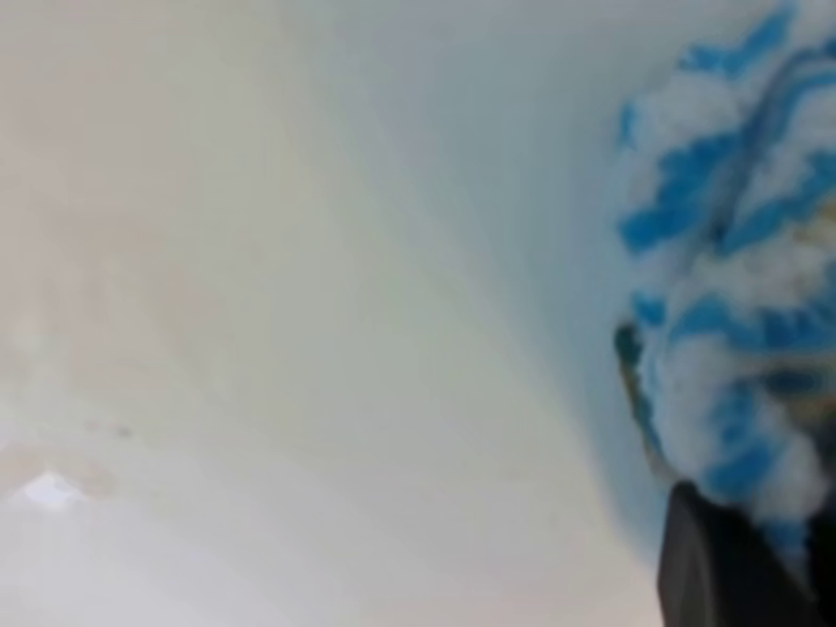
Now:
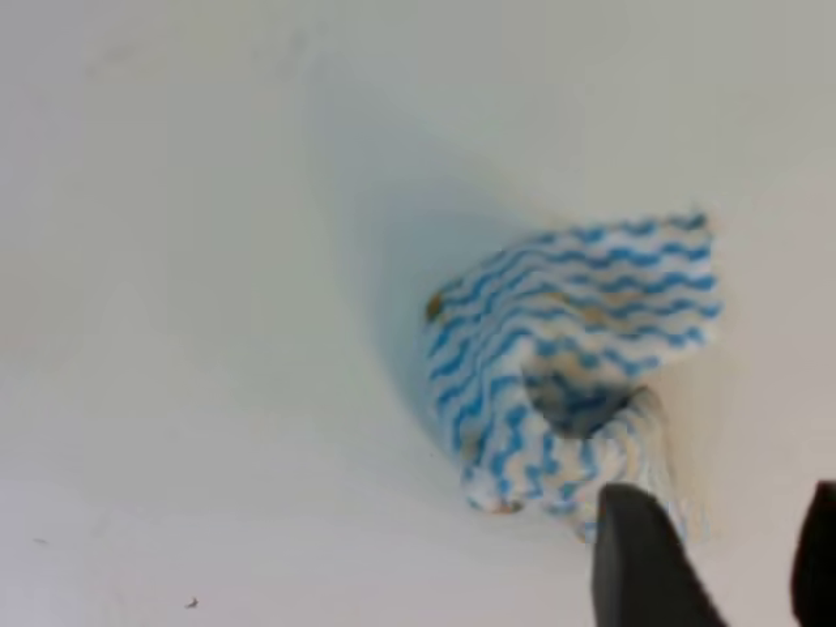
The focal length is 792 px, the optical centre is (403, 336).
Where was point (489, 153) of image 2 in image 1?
out of view
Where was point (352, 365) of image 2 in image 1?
out of view
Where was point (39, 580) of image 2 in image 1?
out of view
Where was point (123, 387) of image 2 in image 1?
out of view
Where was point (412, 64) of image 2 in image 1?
out of view
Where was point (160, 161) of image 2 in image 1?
out of view
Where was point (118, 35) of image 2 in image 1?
out of view
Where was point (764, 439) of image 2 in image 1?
out of view
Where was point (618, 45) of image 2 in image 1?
out of view
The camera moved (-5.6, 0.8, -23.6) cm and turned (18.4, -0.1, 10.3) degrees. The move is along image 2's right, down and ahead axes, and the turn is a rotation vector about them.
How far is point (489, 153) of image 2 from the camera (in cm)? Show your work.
In image 1: out of view, so can't triangulate
Depth by eye ≈ 36.3 cm
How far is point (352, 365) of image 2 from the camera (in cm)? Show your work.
In image 1: out of view, so can't triangulate
Depth by eye ≈ 36.4 cm
